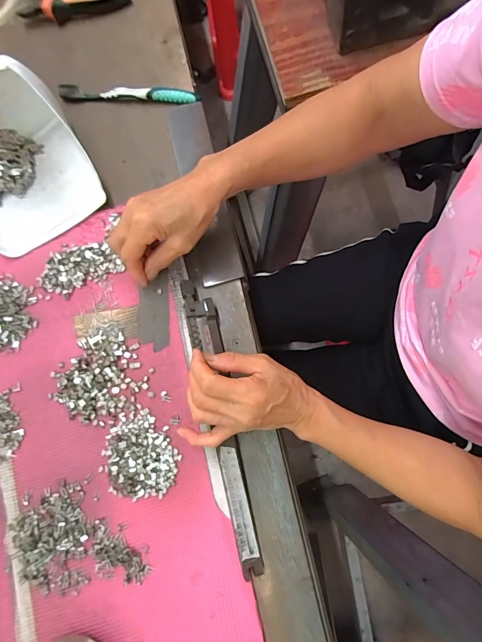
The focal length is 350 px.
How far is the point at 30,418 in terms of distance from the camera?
403mm

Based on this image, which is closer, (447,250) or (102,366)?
(447,250)

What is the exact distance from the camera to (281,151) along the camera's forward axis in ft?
1.21

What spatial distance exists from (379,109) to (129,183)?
0.985ft

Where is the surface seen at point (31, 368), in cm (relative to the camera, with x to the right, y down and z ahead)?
(-23.0, 5.8, 42.0)

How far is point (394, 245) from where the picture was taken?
1.713ft

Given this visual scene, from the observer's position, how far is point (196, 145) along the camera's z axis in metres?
0.46

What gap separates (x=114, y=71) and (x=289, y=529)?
608 millimetres

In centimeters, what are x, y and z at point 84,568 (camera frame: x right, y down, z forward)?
(-15.4, 25.2, 35.4)

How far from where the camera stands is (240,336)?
1.328ft

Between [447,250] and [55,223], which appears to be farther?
[55,223]

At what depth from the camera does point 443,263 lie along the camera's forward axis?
33.2 centimetres

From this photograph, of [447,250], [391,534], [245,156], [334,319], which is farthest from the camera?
[391,534]

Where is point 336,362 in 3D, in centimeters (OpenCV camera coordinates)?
(16.6, 7.3, 57.1)

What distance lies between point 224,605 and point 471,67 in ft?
1.69

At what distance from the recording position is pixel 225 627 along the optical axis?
0.32 meters

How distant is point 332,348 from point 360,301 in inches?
4.64

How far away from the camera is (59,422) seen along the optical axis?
399 millimetres

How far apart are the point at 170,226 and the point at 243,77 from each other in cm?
59.9

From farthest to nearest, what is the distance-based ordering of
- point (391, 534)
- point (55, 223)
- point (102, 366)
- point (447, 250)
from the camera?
point (391, 534)
point (55, 223)
point (102, 366)
point (447, 250)

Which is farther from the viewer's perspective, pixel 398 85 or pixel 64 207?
pixel 64 207

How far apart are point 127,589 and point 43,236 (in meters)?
0.40

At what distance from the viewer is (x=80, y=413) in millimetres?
393
